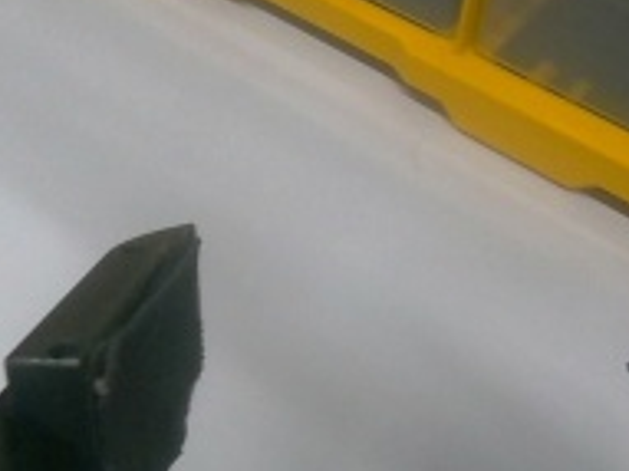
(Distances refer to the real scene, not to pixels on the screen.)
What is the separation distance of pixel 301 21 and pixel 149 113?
3.20 inches

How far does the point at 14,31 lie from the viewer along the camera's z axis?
0.30m

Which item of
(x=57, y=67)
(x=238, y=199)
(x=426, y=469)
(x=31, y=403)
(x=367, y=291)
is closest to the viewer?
(x=31, y=403)

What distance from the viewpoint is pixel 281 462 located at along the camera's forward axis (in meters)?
0.19

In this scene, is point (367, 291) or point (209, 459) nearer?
point (209, 459)

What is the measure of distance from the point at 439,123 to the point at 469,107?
0.054 feet

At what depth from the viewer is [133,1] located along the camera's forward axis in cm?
31.6

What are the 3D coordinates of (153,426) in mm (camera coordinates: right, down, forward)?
(-18, 21, 81)

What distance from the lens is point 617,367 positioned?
0.21m

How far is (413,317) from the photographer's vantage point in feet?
0.72

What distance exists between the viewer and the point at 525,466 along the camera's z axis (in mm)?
192

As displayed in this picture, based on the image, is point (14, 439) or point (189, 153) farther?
point (189, 153)

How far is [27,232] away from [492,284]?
0.15m

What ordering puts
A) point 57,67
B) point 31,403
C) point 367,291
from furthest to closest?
point 57,67
point 367,291
point 31,403

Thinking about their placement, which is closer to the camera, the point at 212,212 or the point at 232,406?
the point at 232,406

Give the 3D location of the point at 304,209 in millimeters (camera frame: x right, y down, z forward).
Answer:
(-3, -9, 247)

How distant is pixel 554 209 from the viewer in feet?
0.81

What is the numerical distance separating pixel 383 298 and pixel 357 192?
0.04 m

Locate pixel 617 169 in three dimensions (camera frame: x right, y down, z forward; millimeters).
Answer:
(101, -22, 233)

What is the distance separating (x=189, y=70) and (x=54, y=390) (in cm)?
23.7

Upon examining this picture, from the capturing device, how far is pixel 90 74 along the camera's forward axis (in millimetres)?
287

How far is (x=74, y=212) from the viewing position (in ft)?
0.80
